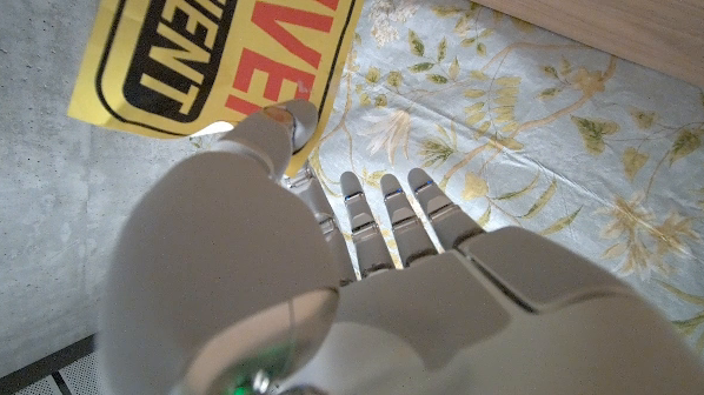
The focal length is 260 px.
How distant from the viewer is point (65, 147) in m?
0.77

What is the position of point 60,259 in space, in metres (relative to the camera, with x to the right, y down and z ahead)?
(-1.036, 0.202, 0.899)

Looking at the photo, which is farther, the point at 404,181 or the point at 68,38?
the point at 68,38

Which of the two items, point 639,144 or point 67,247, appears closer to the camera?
point 639,144

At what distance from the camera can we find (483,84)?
1.414 feet

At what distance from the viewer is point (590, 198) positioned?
0.36m

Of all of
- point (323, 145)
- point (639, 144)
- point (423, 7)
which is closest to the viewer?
point (639, 144)

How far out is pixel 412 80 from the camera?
1.612 ft

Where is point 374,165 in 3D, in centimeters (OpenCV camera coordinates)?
(4.5, -5.9, 52.4)

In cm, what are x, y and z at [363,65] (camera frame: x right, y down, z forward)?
(2.2, -24.5, 53.9)

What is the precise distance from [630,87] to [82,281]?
162.7 cm

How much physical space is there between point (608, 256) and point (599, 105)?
188mm

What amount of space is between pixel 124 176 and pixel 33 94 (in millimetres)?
321

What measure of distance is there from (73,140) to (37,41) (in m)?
0.25

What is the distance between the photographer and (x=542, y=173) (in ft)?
1.27

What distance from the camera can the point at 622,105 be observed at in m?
0.36

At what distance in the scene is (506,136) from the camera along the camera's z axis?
411mm

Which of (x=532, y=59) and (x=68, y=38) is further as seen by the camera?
(x=68, y=38)

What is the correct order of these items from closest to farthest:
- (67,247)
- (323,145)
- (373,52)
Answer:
(373,52), (323,145), (67,247)

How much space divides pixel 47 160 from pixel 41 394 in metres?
0.88

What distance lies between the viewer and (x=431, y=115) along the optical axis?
1.538ft

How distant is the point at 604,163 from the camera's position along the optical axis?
1.187 feet

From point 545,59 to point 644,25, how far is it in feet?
0.34
